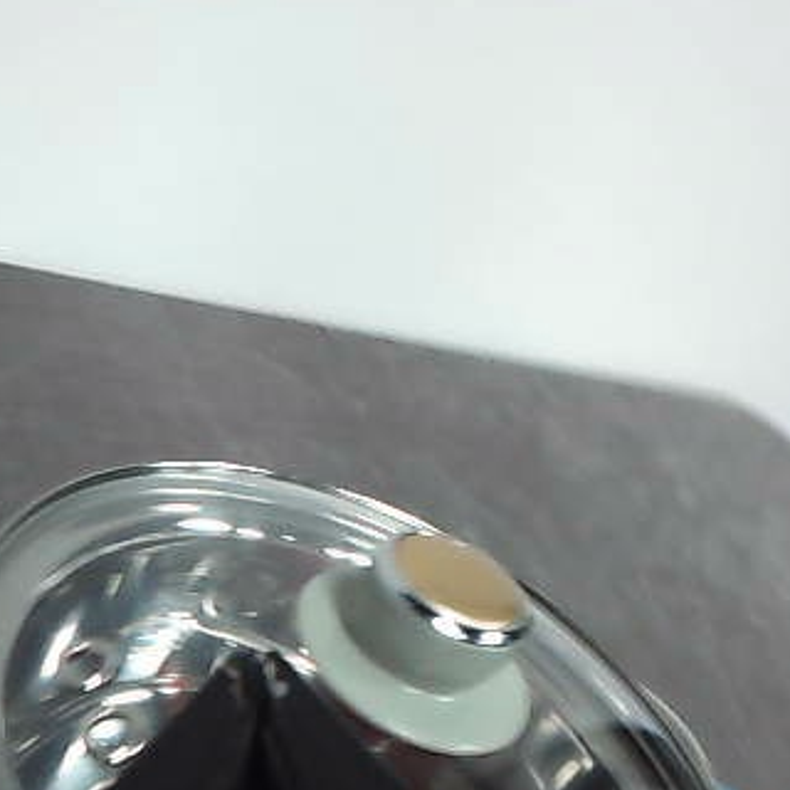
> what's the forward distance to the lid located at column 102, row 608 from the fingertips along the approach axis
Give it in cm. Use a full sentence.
The gripper's remaining advance to be level with the lid located at column 102, row 608 is 19.6cm.
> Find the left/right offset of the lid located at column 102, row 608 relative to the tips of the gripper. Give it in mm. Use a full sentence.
The lateral move that lines the hand up with the lid located at column 102, row 608 is 48mm left.
